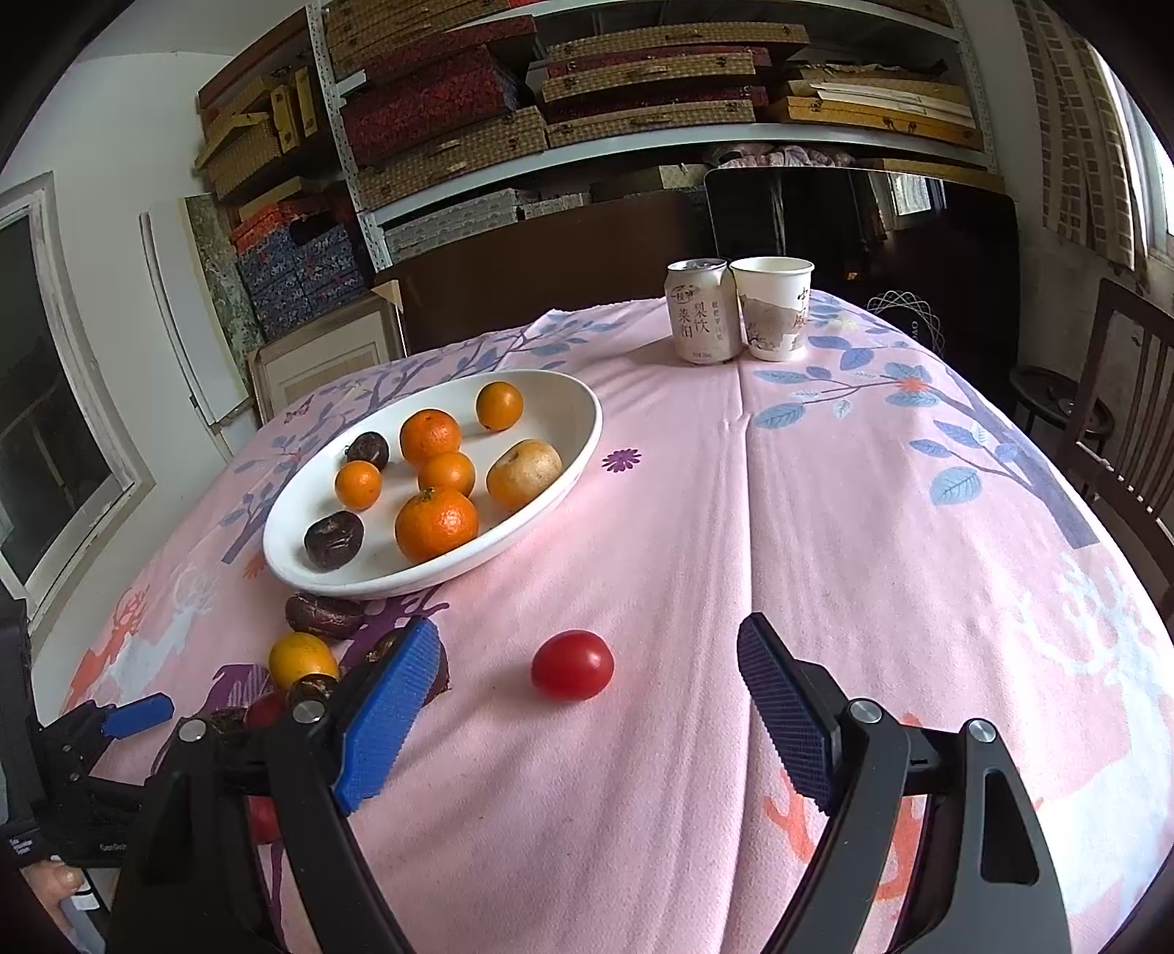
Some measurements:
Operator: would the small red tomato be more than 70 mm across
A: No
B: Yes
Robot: A
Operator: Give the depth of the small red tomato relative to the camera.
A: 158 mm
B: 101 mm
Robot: A
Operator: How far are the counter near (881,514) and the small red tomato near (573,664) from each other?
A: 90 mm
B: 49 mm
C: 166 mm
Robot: C
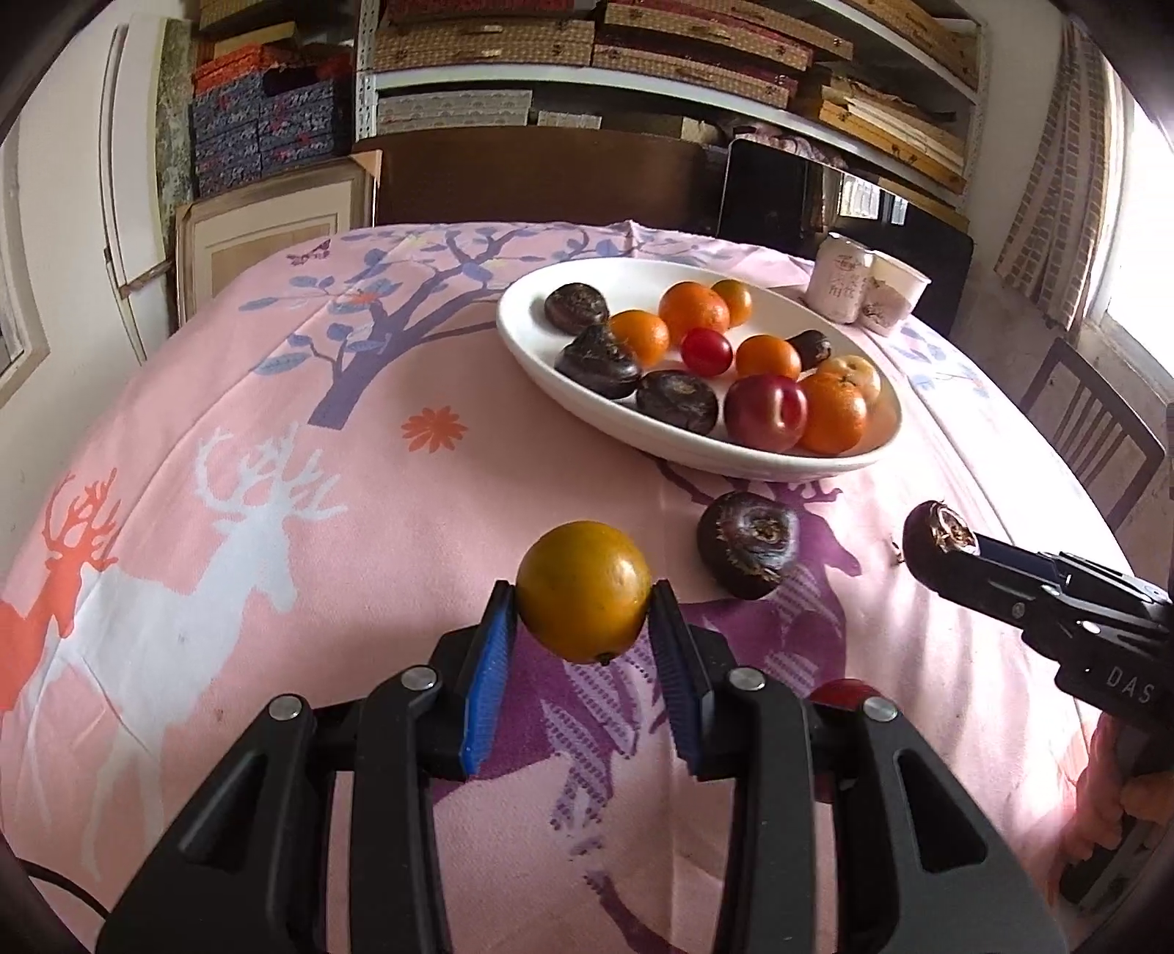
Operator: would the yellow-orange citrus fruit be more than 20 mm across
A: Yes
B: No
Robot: A
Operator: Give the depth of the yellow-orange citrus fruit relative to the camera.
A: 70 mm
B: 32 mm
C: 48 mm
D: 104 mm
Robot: D
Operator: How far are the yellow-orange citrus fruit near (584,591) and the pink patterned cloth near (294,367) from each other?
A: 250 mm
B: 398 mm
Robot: A
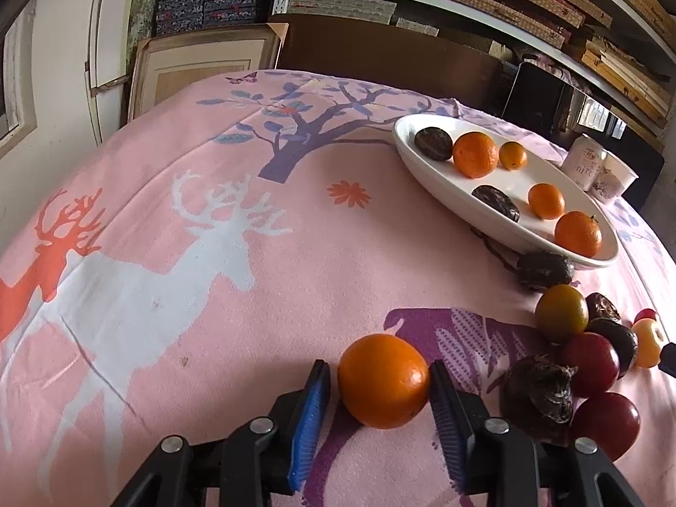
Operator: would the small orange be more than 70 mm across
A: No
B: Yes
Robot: A
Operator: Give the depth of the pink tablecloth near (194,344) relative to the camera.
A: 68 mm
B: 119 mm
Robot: B
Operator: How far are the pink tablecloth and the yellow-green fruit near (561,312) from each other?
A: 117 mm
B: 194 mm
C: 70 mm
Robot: B
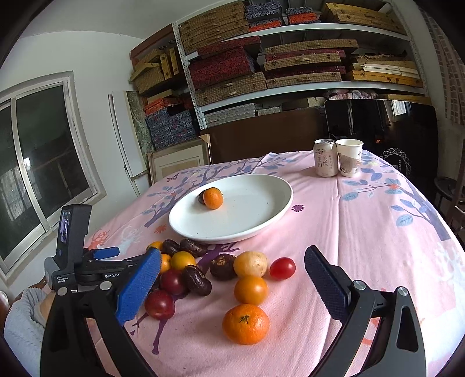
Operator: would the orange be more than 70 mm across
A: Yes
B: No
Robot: B
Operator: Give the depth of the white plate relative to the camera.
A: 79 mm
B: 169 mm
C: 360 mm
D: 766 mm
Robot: C
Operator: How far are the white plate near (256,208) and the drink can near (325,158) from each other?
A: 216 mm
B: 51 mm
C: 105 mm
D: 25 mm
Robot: A
